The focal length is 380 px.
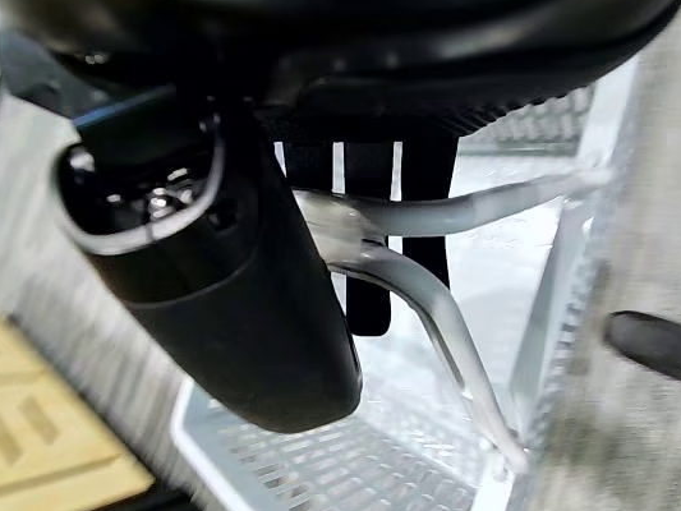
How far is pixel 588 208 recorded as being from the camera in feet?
0.874

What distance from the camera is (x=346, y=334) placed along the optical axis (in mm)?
79

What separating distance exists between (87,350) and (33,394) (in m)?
0.189

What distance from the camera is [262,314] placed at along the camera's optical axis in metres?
0.061

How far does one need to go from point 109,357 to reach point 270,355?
52.08 inches

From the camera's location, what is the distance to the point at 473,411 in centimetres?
17.3

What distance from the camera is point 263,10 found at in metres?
0.042

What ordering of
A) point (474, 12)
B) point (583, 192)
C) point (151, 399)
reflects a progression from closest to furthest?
point (474, 12) < point (583, 192) < point (151, 399)

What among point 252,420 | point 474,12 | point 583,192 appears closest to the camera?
point 474,12

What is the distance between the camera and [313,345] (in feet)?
0.226

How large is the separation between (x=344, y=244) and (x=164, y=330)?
0.171 ft

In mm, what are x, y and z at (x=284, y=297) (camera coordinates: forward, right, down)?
(61, -9, 7)

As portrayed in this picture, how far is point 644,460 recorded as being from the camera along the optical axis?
49.0 cm

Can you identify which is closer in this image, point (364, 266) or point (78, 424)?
point (364, 266)

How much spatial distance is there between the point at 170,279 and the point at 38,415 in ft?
4.525

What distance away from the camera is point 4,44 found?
0.161ft

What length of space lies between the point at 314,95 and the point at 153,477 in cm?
117.6

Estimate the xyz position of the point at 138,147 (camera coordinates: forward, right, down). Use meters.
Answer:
(0.051, -0.027, -0.014)

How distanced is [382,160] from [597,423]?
58.2cm

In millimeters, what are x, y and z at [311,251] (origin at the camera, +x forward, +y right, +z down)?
(67, -5, -1)

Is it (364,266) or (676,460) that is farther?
(676,460)

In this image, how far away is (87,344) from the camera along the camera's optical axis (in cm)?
123.2

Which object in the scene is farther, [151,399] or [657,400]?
[151,399]
